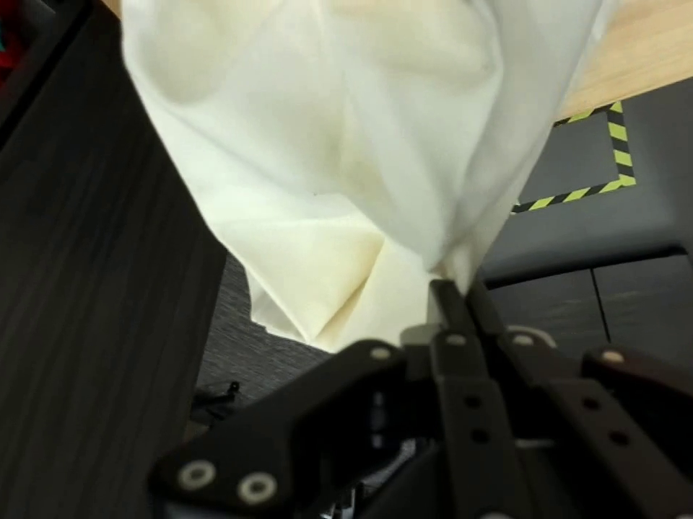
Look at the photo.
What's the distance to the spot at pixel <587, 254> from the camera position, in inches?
About 98.4 inches.
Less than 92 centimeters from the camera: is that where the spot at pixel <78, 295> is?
Yes.
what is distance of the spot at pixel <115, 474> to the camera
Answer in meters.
About 0.676 meters.
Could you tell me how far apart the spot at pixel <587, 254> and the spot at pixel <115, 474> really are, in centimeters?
About 234.7 centimeters.
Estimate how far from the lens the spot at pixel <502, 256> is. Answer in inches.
About 100.8 inches.
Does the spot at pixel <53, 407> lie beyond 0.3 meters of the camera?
Yes.
